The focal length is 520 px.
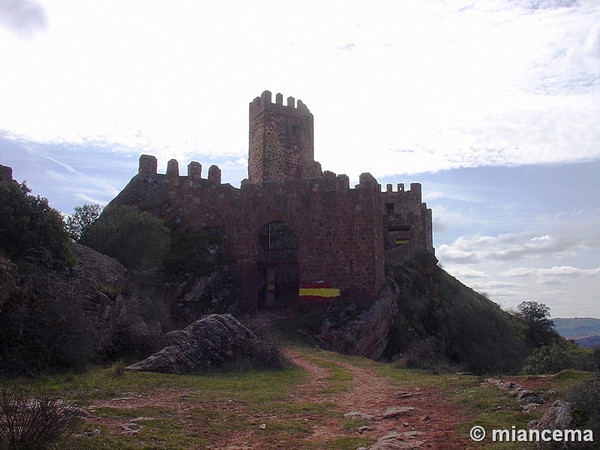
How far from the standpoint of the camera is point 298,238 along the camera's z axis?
25.3 m

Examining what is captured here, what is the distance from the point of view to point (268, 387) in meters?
11.3

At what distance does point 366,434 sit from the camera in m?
7.58

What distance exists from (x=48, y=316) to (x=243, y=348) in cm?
501

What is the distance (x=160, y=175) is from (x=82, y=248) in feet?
38.2

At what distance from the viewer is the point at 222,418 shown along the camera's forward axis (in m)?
8.07

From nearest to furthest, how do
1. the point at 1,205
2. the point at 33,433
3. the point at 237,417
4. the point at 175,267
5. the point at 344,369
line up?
the point at 33,433 → the point at 237,417 → the point at 1,205 → the point at 344,369 → the point at 175,267

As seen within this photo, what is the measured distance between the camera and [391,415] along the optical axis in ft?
28.3

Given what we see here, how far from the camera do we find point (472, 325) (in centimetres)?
3039

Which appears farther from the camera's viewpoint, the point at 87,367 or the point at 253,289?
the point at 253,289

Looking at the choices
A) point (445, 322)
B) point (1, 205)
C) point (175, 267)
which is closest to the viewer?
point (1, 205)

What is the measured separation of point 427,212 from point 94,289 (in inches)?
1265

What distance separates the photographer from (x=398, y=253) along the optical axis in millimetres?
31016

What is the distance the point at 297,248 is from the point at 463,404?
17606mm

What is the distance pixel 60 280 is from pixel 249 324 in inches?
265

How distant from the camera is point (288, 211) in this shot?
25.7m

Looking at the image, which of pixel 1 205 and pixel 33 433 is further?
pixel 1 205

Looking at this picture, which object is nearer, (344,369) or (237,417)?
(237,417)

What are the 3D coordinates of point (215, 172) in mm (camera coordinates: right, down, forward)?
(-4605, -2886, 28219)

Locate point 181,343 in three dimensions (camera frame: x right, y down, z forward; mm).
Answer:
(-2911, 2911, 12742)

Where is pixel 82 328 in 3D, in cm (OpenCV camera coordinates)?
(-467, 222, 1112)

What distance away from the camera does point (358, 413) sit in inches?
348

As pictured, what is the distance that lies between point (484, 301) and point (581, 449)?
114 ft
